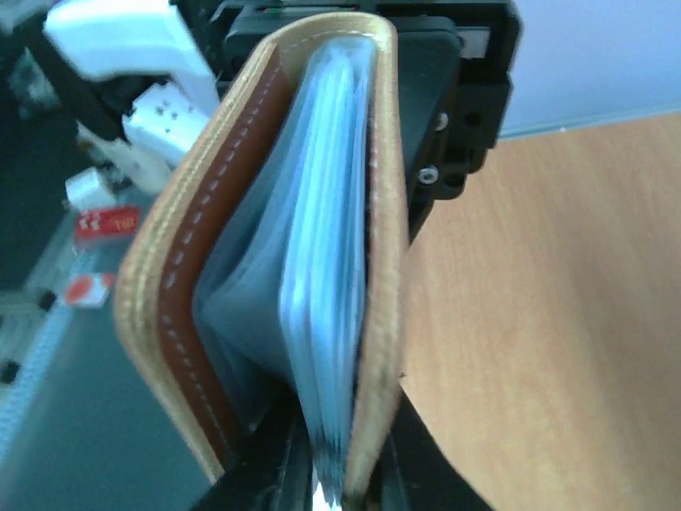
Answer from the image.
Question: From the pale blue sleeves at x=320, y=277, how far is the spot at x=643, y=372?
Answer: roughly 17.7 inches

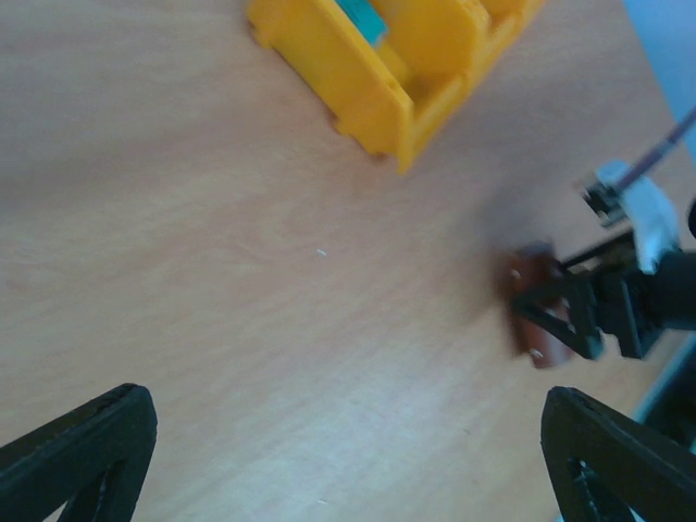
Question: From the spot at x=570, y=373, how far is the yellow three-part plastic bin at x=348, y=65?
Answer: roughly 14.1 inches

